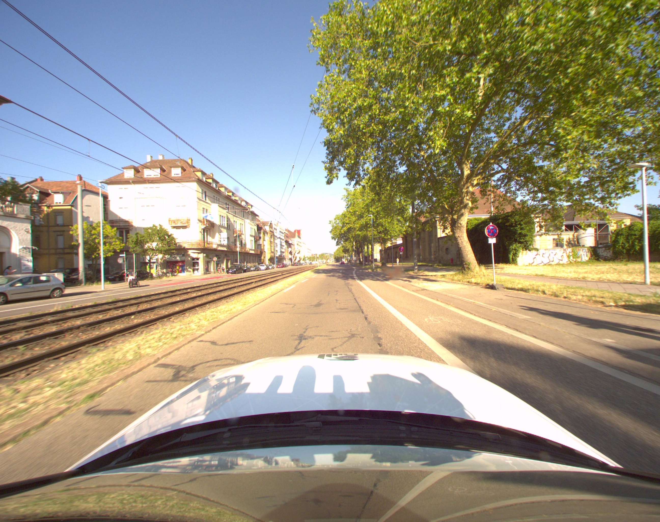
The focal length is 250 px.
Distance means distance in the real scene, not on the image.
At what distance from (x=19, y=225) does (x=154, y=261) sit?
71.6ft

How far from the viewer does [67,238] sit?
40222 millimetres

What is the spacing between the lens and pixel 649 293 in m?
7.07

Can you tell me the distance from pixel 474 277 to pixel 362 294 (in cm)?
775

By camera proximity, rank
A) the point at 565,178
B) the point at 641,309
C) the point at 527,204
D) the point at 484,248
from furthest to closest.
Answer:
the point at 484,248, the point at 527,204, the point at 565,178, the point at 641,309

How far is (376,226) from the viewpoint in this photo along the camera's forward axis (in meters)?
46.9

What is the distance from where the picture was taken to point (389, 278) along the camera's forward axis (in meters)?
21.3

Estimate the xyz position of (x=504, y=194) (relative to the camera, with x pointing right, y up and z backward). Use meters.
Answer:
(14.71, 5.57, -21.40)

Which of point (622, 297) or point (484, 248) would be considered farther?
point (484, 248)

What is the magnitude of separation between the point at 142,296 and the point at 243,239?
163 ft

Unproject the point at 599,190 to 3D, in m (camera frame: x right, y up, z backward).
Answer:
(14.57, 3.76, -13.57)

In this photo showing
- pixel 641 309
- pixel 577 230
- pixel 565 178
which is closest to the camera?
pixel 641 309

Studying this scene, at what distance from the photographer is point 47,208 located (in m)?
40.1

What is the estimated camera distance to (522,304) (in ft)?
25.1

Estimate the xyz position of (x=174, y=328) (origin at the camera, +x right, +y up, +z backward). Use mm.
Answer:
(-3726, -1582, -5759)

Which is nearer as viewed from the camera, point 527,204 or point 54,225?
point 527,204

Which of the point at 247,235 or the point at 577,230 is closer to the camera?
the point at 577,230

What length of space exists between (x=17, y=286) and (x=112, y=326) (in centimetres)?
1343

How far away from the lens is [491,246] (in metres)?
27.4

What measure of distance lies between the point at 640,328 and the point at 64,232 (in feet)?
202

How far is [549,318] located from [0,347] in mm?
11757

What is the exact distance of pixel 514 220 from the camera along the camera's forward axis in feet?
79.7

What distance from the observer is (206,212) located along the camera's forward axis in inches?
1723
